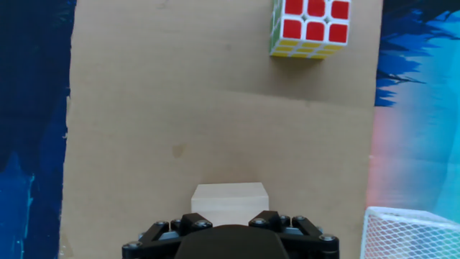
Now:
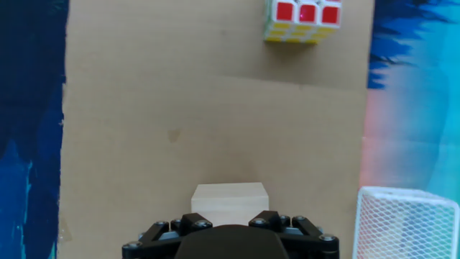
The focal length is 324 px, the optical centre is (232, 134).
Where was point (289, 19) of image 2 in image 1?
[295, 36]
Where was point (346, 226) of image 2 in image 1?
[352, 247]
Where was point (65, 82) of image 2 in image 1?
[69, 95]
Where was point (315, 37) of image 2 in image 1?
[323, 53]
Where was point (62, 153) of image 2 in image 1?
[64, 167]
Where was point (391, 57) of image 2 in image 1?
[399, 75]
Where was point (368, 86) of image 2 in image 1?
[376, 104]
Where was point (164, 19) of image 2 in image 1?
[169, 34]
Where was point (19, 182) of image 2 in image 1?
[20, 195]
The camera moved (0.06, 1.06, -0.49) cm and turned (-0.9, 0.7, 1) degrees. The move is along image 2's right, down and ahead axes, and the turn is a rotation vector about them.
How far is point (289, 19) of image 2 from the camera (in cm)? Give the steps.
Same point in image 1: (295, 36)
Lens distortion: small
With the camera's turn undone = (295, 36) rotated by (0.9, -0.7, -1) degrees = (289, 30)
Disparity in y = 30 - 19 = 11 px
Pixels from centre = 30 - 134 = -104 px
Depth = (focal length * move down - pixels from centre * move ahead) / disparity = (324 * 1.06 - (-104) * (-0.49)) / 11 = (343.44 - 50.96) / 11 = 292.48 / 11 = 26.6 cm
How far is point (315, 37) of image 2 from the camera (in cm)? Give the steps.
Same point in image 1: (323, 53)
Lens distortion: small
With the camera's turn undone = (323, 53) rotated by (0.9, -0.7, -1) degrees = (318, 46)
Disparity in y = 46 - 37 = 9 px, too small to triangulate
Depth by eye ≈ 30.0 cm
